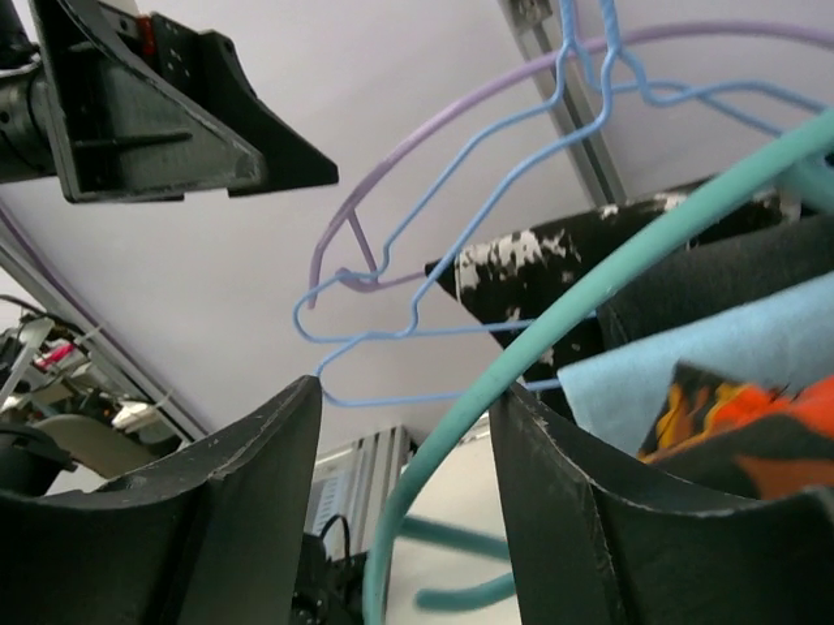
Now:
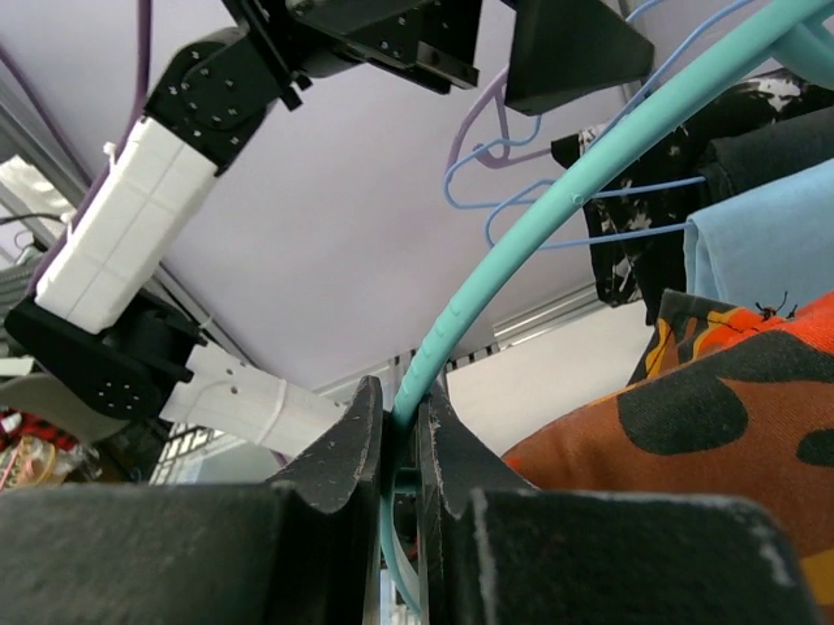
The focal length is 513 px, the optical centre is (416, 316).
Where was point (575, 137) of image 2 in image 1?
[451, 259]
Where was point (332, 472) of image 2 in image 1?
on the gripper
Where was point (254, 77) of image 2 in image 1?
moved
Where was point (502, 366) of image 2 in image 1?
[457, 465]
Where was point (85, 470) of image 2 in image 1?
hidden
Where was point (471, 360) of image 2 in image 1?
hidden
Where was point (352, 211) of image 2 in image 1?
[300, 296]
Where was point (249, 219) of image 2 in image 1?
[198, 303]
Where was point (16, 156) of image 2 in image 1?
out of view
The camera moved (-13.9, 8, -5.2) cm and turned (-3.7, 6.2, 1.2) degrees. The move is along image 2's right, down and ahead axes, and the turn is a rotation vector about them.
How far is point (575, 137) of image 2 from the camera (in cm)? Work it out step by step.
In image 1: (451, 259)
Lens distortion: small
Corrected for the turn = (451, 259) rotated by (3.7, -6.2, -1.2) degrees = (394, 225)
Parallax in x = 394 − 575 = -181 px
Pixels from centre = 394 − 416 = -22 px
Depth = (focal length × move right − pixels from centre × move ahead) ÷ parallax = (513 × (-13.9) − (-22) × (-5.2)) ÷ (-181) = (-7130.7 − 114.4) ÷ (-181) = -7245.1 ÷ (-181) = 40.0 cm
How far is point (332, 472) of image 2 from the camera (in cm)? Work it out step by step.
In image 1: it moves with the camera, so can't triangulate
Depth ≈ 8.1 cm
